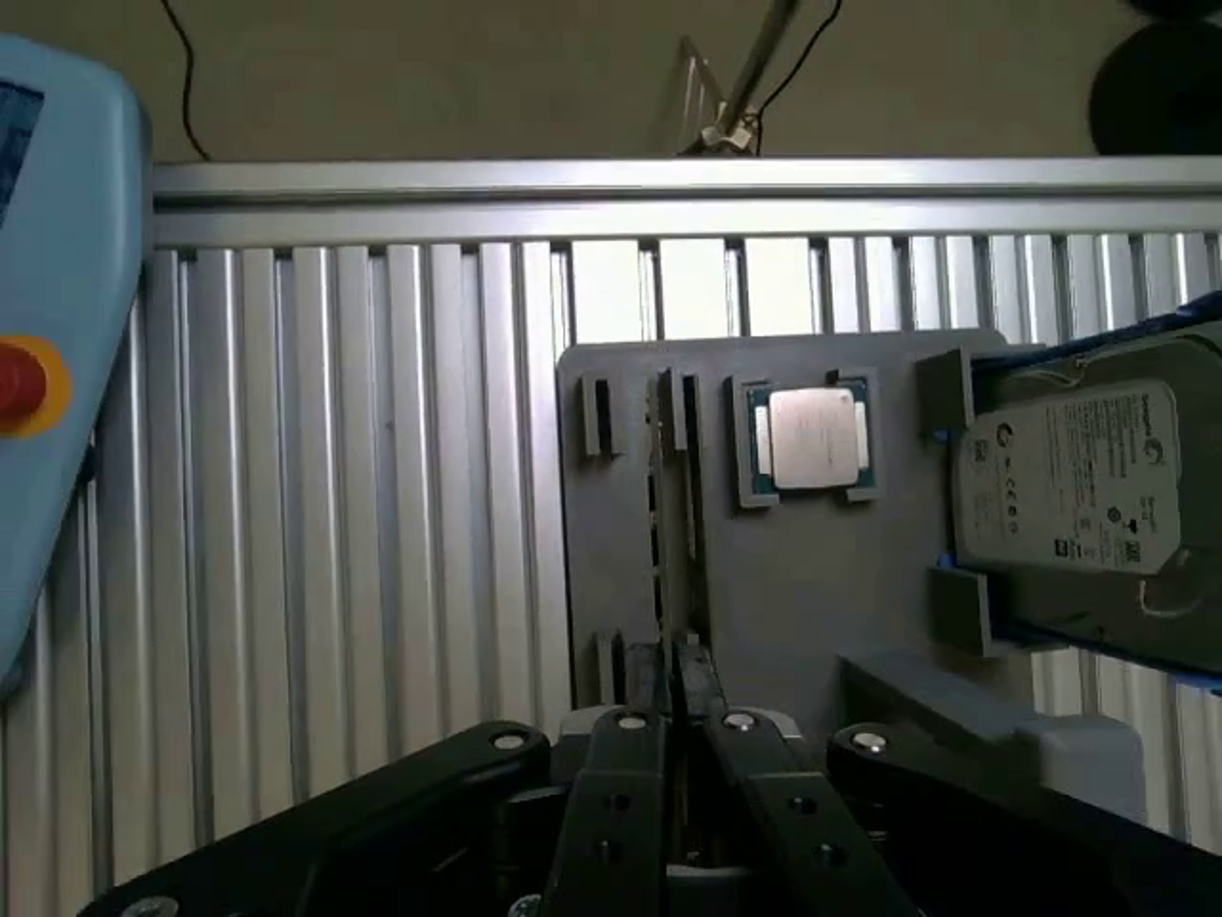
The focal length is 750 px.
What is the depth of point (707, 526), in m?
0.325
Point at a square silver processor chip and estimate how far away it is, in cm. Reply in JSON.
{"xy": [812, 421], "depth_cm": 31.7}
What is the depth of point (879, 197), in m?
0.352
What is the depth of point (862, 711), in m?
0.328
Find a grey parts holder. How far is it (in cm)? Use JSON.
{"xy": [791, 581], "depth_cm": 32.8}
